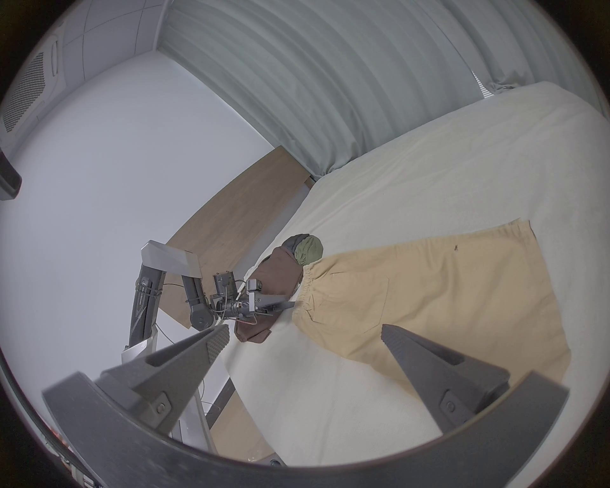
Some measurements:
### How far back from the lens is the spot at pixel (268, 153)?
49.3 in.

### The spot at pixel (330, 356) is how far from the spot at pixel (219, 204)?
40.6 in.

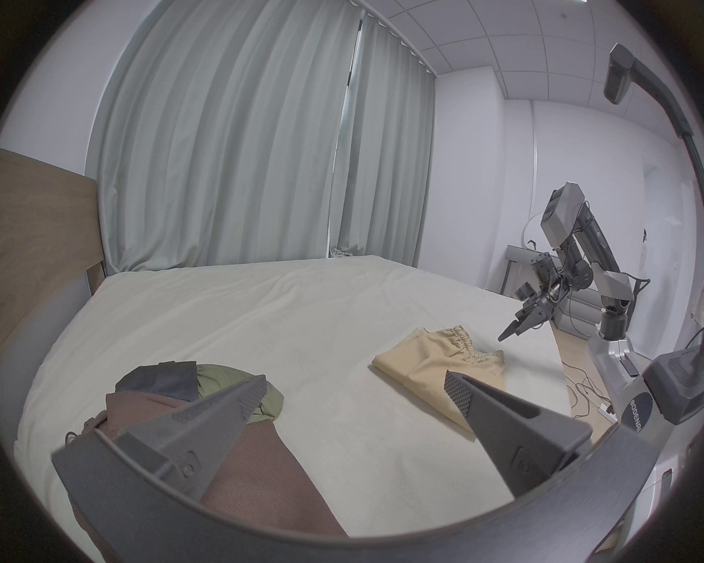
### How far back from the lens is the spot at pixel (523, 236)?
74.5 in.

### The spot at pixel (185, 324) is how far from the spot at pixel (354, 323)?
18.0 in.

